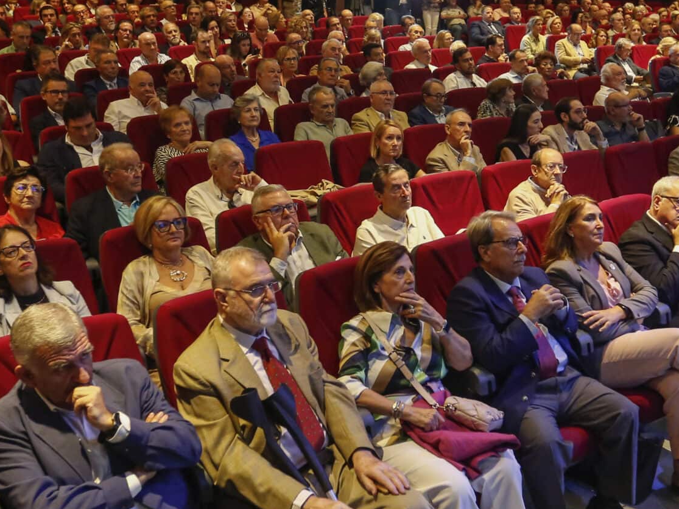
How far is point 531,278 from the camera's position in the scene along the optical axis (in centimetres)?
261

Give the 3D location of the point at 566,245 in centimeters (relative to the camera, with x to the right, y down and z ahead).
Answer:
(83, -3, 277)

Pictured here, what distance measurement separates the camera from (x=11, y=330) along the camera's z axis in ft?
7.16

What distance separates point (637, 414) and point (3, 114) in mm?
3572

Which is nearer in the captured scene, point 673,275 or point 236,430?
point 236,430

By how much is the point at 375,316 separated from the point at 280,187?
91cm

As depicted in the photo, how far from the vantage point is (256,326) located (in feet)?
6.81

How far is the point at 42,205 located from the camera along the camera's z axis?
3.47 m

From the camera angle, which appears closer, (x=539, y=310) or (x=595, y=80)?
(x=539, y=310)

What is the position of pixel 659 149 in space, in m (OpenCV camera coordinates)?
(1.91, -0.63, 4.51)

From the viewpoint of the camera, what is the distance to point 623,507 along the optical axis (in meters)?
2.52

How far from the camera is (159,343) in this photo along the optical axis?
228 cm

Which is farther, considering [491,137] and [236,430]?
[491,137]

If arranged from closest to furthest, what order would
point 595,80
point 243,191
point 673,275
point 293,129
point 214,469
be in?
point 214,469
point 673,275
point 243,191
point 293,129
point 595,80

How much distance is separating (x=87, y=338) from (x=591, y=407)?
1.44 metres

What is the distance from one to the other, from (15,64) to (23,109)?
1641 mm

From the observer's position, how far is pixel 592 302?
2.66 meters

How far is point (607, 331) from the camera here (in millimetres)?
2557

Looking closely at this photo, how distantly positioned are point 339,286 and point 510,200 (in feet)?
4.78

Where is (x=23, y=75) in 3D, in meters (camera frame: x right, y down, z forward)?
(-2.24, -1.29, 5.64)

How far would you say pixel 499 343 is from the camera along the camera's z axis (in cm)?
235

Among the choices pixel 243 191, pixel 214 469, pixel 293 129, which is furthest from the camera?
pixel 293 129

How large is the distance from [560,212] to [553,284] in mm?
275
